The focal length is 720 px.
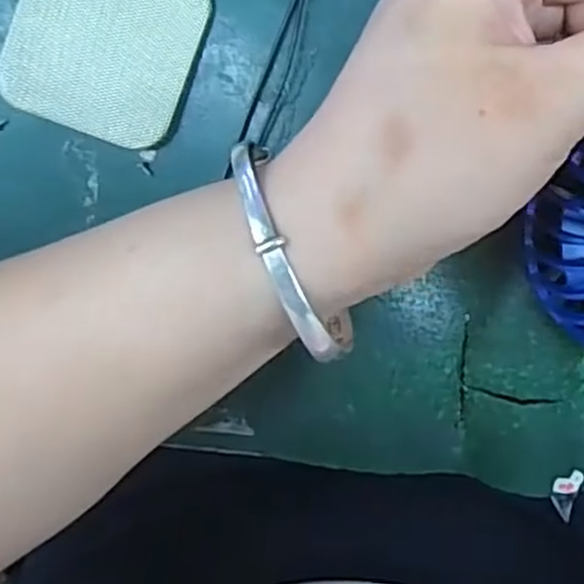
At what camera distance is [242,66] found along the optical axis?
0.823ft

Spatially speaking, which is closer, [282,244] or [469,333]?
[282,244]

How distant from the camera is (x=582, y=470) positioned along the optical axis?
0.259 m

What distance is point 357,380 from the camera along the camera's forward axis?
259mm

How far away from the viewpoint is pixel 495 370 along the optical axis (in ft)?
0.819

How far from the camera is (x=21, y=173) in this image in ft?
0.890

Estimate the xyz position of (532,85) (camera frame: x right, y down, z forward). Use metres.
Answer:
(0.053, -0.045, 0.148)

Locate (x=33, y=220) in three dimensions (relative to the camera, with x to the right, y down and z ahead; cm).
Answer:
(-9.0, -2.8, 27.3)

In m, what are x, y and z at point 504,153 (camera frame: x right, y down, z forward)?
(0.048, -0.031, 0.155)

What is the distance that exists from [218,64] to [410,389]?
13.3 centimetres

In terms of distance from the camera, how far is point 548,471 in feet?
0.841

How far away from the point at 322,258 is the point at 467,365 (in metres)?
0.103

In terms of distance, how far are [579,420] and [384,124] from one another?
150 millimetres

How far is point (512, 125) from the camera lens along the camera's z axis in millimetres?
150

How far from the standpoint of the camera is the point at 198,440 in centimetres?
27.6

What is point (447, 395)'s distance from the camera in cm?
25.9

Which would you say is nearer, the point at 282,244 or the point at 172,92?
the point at 282,244

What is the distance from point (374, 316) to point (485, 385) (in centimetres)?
4.5
